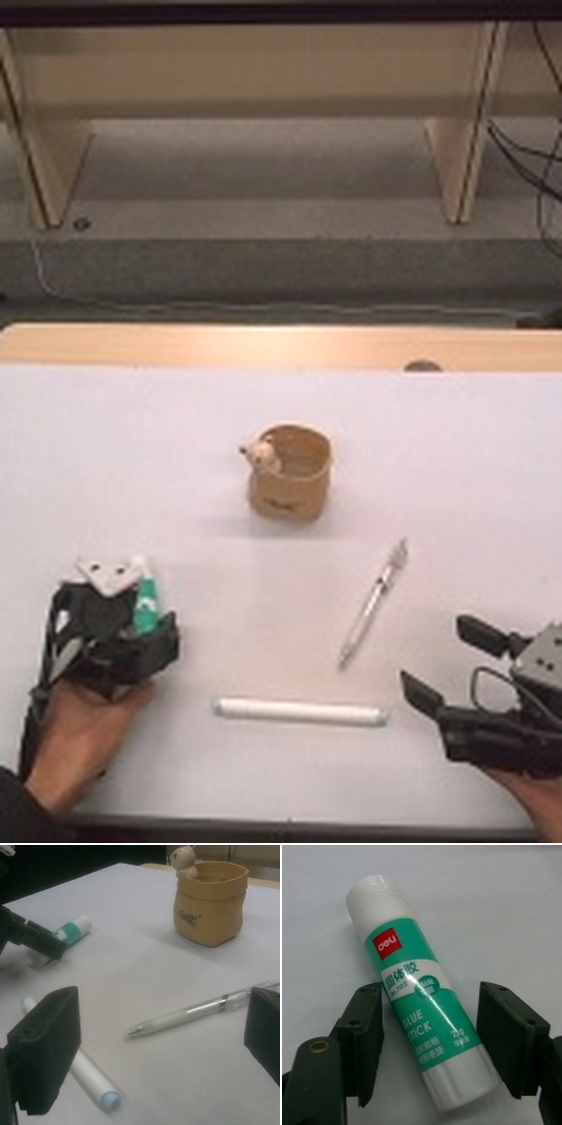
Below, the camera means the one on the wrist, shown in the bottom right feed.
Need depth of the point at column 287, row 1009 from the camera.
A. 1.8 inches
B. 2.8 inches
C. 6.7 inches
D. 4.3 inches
D
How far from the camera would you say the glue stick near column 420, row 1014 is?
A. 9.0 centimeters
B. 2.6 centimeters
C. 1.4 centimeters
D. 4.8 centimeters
A
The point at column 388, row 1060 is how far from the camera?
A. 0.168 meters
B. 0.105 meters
B
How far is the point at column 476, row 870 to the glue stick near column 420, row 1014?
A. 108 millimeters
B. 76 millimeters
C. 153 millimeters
A
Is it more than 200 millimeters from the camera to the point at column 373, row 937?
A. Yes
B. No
B
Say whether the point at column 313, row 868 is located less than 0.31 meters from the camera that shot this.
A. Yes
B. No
A
